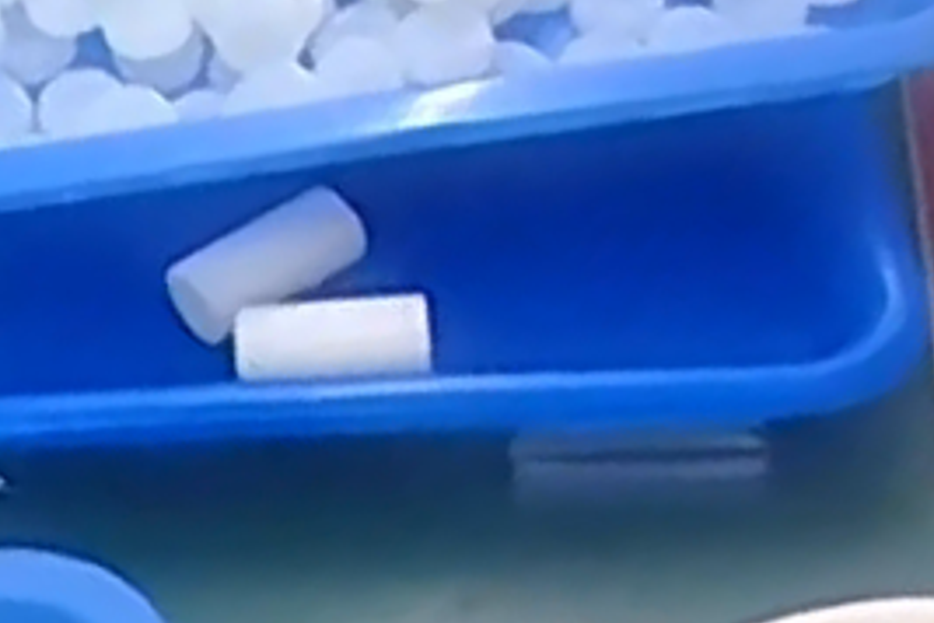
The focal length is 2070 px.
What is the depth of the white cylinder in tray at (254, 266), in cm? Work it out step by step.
Opposite edges: (177, 313), (358, 213)
True size ≈ 4.5 cm
Size in pixels = √((358 − 177)² + (313 − 213)²) = 207 px
Depth = focal length × true size / size in pixels = 2070 × 4.5 / 207 = 45.0 cm
